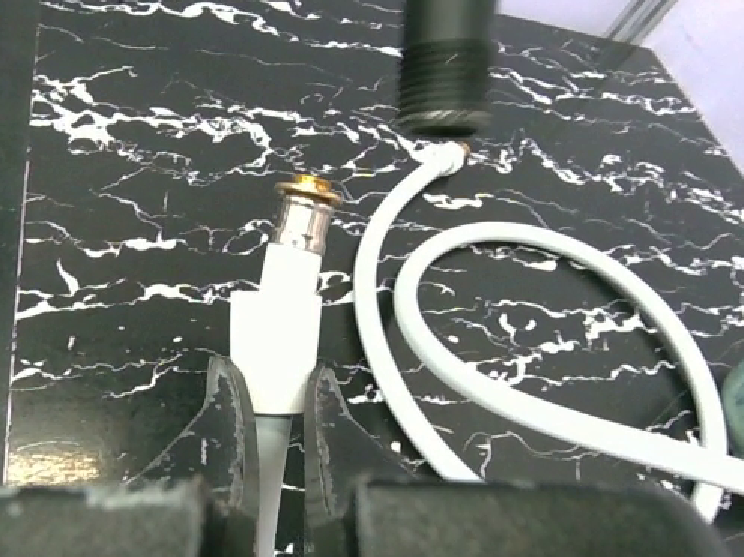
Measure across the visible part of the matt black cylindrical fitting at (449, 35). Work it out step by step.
Real span ≈ 1.7 cm
Edges: (404, 33), (490, 38)
Span in pixels = √((490 − 404)² + (38 − 33)²) = 86 px
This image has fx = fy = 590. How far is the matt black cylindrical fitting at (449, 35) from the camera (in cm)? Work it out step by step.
Depth = focal length × real span / span in pixels = 590 × 1.7 / 86 = 11.7 cm
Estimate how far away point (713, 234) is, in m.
0.55
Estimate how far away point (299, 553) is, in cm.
27.8
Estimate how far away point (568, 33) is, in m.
0.68
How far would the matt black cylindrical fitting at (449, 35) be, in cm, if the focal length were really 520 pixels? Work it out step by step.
Depth = focal length × real span / span in pixels = 520 × 1.7 / 86 = 10.3 cm
